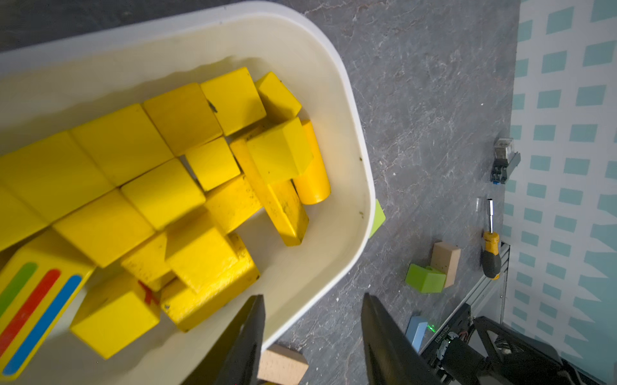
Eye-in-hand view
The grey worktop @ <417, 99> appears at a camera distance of 26.5 centimeters.
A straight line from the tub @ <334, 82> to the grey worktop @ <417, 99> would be 18.3 centimeters long.
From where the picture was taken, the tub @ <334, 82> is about 13.0 centimeters away.
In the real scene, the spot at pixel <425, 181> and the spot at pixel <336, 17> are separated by 22.6 centimeters, point to point.
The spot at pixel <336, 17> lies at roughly 18.9 centimeters from the camera.
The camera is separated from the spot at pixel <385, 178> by 25.9 centimeters.
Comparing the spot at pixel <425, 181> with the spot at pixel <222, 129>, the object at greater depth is the spot at pixel <425, 181>.
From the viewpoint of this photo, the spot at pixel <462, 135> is 33.8 centimeters away.
